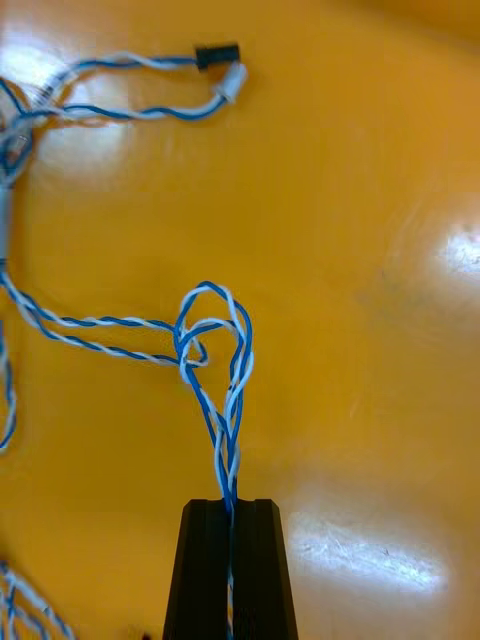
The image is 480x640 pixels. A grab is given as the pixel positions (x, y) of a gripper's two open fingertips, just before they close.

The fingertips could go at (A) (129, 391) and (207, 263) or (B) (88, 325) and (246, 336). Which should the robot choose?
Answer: A

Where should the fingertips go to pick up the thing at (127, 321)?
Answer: [[139, 360], [140, 274]]

